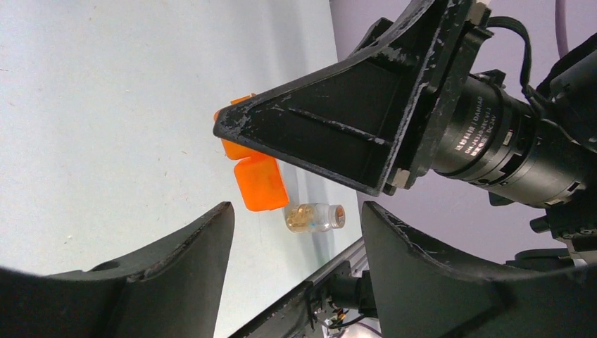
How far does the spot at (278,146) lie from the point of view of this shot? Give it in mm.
approximately 138mm
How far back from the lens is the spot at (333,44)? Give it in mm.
approximately 835mm
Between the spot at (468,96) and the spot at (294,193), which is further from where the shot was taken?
the spot at (294,193)
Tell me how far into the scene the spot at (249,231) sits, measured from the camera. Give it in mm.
approximately 450mm
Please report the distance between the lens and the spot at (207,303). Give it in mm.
approximately 107mm
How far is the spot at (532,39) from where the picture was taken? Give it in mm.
approximately 687mm
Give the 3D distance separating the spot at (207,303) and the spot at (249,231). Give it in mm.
approximately 348mm
